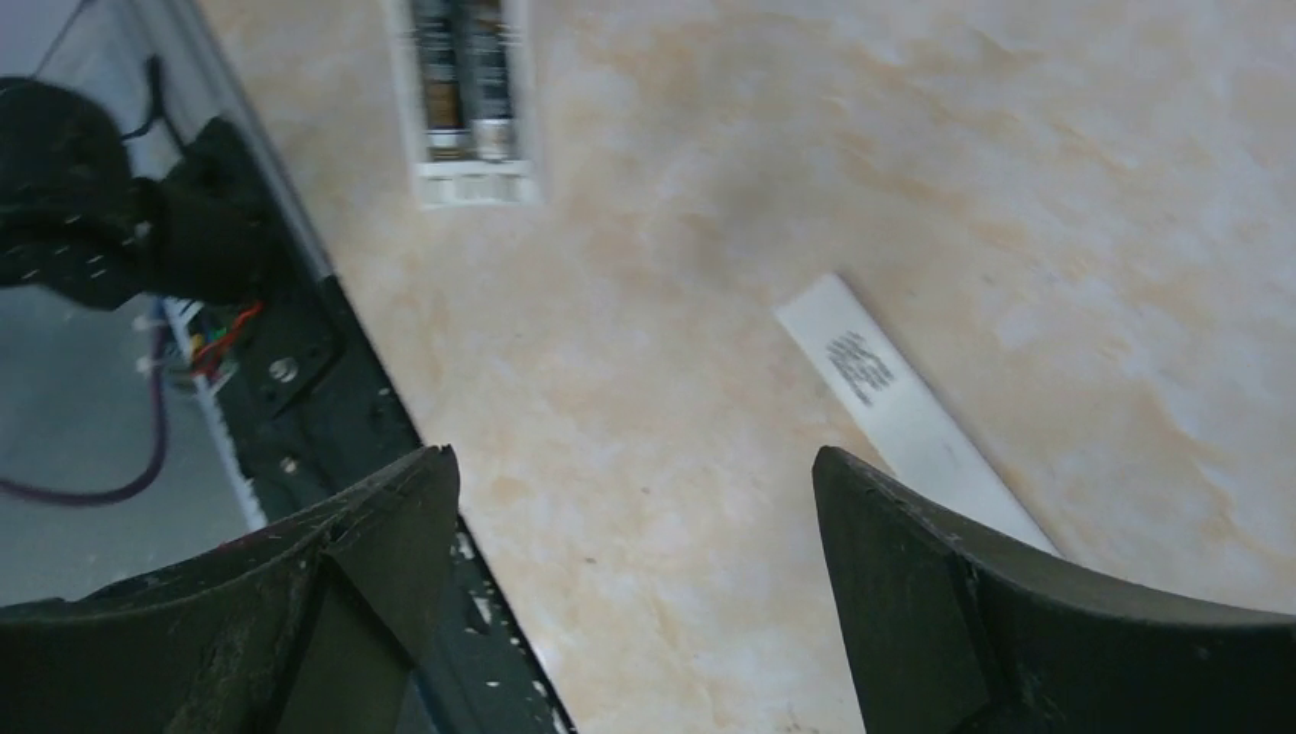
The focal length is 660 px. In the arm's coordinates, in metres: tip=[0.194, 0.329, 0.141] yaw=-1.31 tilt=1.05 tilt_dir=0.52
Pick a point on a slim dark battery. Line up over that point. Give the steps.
Slim dark battery: pixel (430, 34)
Where the gripper would land: (766, 459)
Offset right in the picture ≈ -0.034 m
Offset up in the picture ≈ 0.093 m
Picture right, in the arm's axes = (cos(yaw), sin(yaw)) = (cos(-1.31), sin(-1.31)) = (0.258, -0.966)
Picture up, in the arm's axes = (-sin(yaw), cos(yaw)) = (0.966, 0.258)
Move = offset right × picture right + offset up × picture up = -0.034 × (0.258, -0.966) + 0.093 × (0.966, 0.258) = (0.081, 0.057) m
New position = tip + move = (0.194, 0.329) + (0.081, 0.057) = (0.275, 0.386) m
Length of the move = √(0.081² + 0.057²) = 0.099 m
Lined up before moving (within 0.02 m)? 0.099 ≥ 0.02, so no
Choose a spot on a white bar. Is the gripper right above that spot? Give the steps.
White bar: pixel (937, 465)
Where the gripper would land: (766, 459)
Offset right in the picture ≈ 0.064 m
Offset up in the picture ≈ -0.002 m
Picture right, in the arm's axes = (cos(yaw), sin(yaw)) = (cos(-1.31), sin(-1.31)) = (0.258, -0.966)
Picture up, in the arm's axes = (-sin(yaw), cos(yaw)) = (0.966, 0.258)
Move = offset right × picture right + offset up × picture up = 0.064 × (0.258, -0.966) + (-0.002) × (0.966, 0.258) = (0.015, -0.062) m
New position = tip + move = (0.194, 0.329) + (0.015, -0.062) = (0.209, 0.267) m
Length of the move = √(0.015² + (-0.062)²) = 0.064 m
Lined up (within 0.02 m)? 0.064 ≥ 0.02, so no
